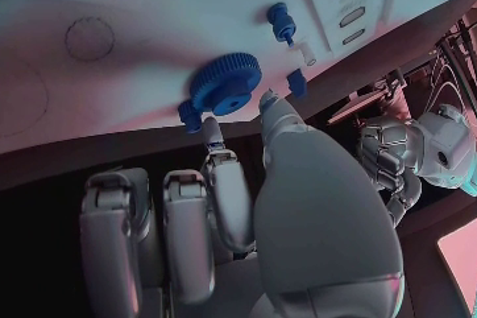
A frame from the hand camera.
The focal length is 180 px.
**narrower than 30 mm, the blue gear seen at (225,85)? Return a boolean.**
False

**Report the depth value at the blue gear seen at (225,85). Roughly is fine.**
~13 cm

